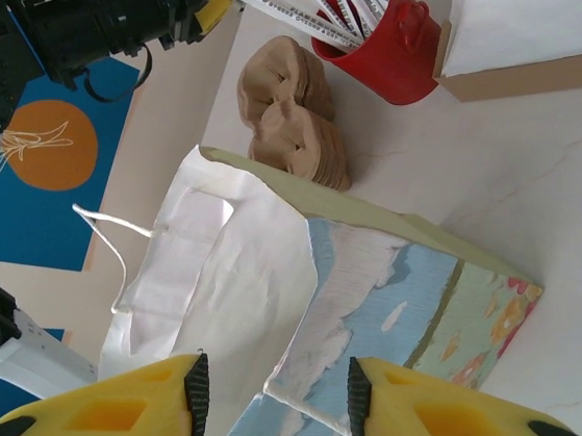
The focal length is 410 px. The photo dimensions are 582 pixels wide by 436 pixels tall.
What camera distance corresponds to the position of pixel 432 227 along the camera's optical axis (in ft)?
1.07

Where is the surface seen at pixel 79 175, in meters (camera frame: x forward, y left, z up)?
(0.753, 0.398, 0.081)

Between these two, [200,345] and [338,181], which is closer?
[200,345]

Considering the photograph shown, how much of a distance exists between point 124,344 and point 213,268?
8.3 cm

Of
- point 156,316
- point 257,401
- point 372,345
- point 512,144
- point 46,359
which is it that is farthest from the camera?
point 46,359

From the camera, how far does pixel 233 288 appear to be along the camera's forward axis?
1.046 feet

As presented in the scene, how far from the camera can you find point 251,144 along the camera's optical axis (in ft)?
1.66

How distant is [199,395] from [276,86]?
50.9 centimetres

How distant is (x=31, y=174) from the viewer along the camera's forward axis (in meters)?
0.70

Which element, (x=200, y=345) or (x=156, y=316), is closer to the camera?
(x=156, y=316)

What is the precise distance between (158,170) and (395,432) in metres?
0.85

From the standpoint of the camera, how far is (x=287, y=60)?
489mm

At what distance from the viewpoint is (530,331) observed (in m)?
0.33

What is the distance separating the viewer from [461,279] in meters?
0.24

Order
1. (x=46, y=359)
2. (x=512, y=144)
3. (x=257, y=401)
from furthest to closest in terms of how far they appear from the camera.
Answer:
(x=46, y=359), (x=512, y=144), (x=257, y=401)

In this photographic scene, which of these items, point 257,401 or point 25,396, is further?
point 25,396

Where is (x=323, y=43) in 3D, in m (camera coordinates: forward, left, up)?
(0.435, -0.034, 0.184)

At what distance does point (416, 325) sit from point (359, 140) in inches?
12.36

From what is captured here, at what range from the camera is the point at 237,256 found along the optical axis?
1.008 feet

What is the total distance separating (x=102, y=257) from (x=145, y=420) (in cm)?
83.4

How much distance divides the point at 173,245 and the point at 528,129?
315mm

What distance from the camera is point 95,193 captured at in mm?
778

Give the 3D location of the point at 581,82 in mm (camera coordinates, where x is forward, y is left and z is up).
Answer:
(332, -229, 106)
